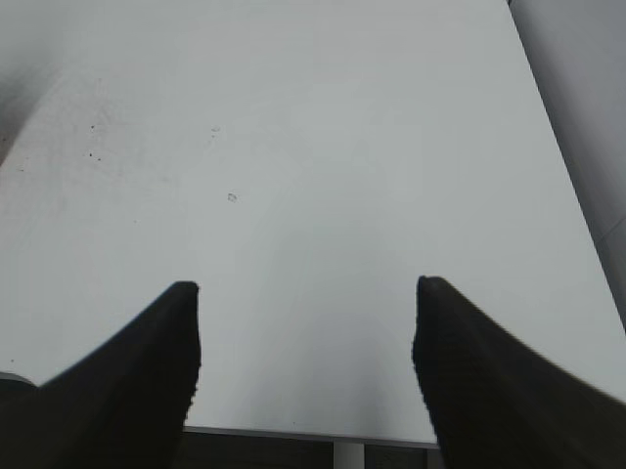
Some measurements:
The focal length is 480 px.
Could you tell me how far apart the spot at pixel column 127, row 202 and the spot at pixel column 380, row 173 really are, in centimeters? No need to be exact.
22

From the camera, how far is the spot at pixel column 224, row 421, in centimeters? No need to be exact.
30

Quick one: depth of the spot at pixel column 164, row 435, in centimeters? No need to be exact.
9

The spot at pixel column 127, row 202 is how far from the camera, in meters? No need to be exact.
0.39

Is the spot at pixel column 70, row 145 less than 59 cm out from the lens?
yes

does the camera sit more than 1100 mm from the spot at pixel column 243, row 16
no

